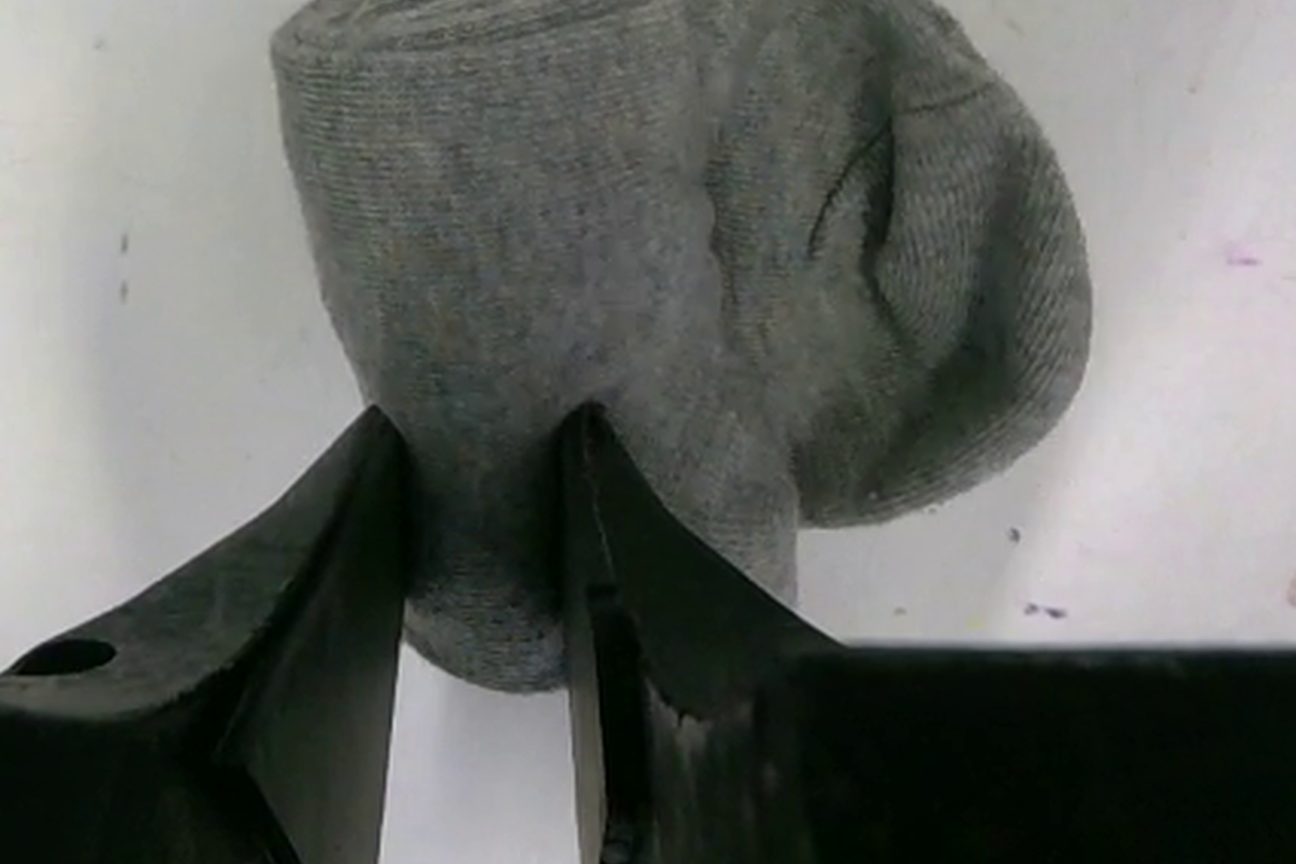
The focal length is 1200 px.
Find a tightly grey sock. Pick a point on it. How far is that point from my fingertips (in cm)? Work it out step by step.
Where the fingertips would meet: at (483, 432), depth ≈ 14.9 cm
Tightly grey sock: at (695, 181), depth ≈ 13.3 cm
Forward = object depth − fingertip depth = 13.3 − 14.9 = -1.6 cm
Right of the fingertips ≈ 2.4 cm
Down from the fingertips ≈ -3.0 cm
Total distance = √(forward² + right² + down²) = √((-1.6)² + 2.4² + (-3.0)²) = 4.2 cm
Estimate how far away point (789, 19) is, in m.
0.14
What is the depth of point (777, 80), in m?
0.14
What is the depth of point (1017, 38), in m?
0.15
